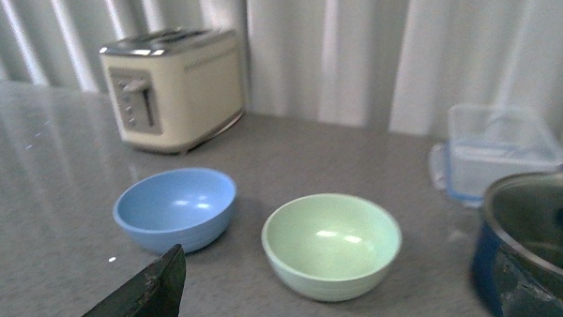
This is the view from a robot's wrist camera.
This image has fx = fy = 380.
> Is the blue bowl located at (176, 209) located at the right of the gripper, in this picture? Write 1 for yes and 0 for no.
0
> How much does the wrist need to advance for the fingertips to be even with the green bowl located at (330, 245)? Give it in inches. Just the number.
9.8
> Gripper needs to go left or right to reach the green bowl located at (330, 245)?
right
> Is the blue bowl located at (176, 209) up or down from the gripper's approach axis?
down
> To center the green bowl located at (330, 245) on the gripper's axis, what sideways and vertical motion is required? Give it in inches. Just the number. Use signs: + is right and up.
(1.0, -8.5)
